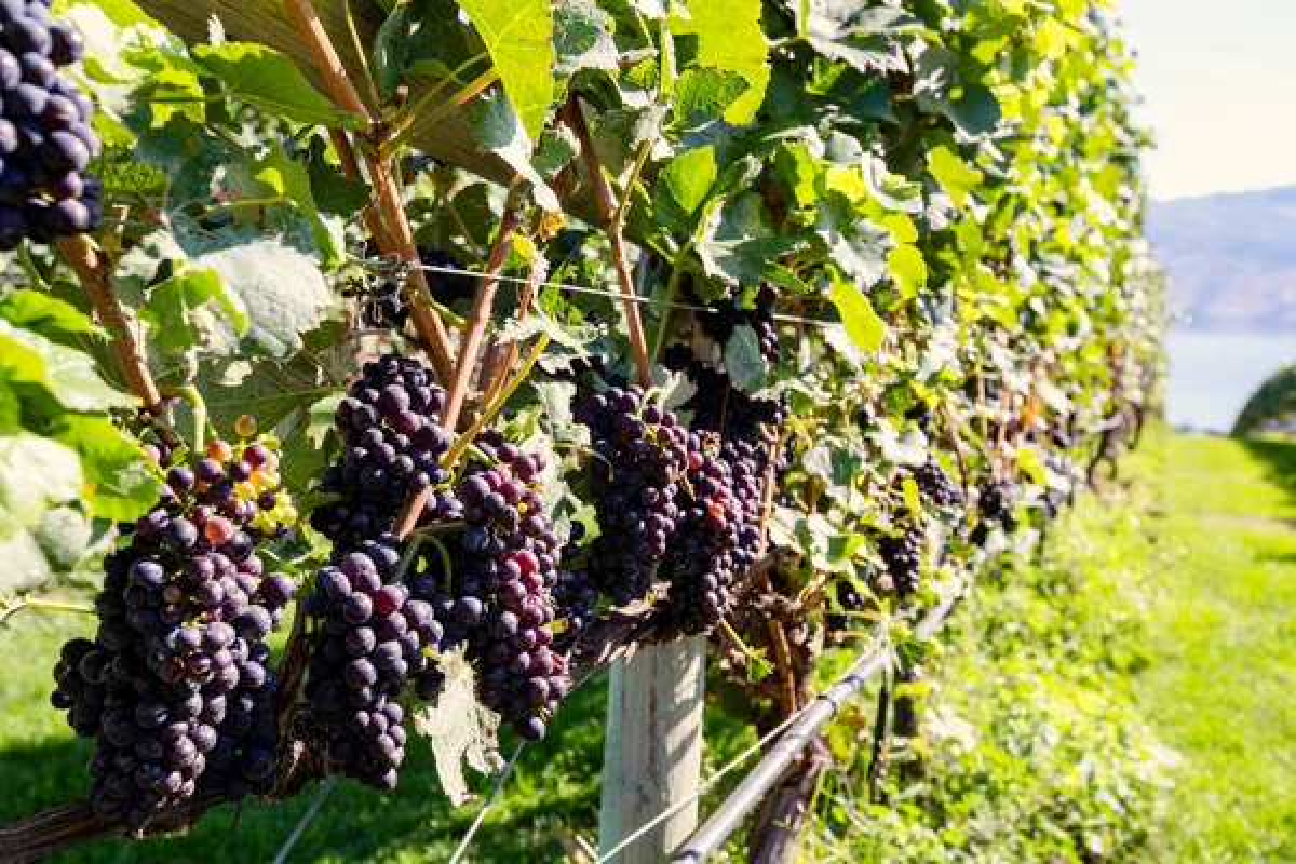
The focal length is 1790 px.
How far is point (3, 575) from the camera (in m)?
0.742
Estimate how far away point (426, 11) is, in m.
1.039
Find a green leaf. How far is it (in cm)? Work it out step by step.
Location: (271, 83)
Opposite edges: (195, 46), (361, 130)
Size in pixels = √((361 − 195)² + (130 − 46)²) = 186 px
Real size ≈ 9.0 cm
Depth = focal length × real size ÷ size in pixels = 1790 × 9.0 ÷ 186 = 86.6 cm
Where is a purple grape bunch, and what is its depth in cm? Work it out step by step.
Location: (182, 644)
Opposite edges: (135, 826), (230, 450)
Size in pixels = √((230 − 135)² + (826 − 450)²) = 388 px
Real size ≈ 18.0 cm
Depth = focal length × real size ÷ size in pixels = 1790 × 18.0 ÷ 388 = 83.0 cm
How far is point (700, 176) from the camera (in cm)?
122.3
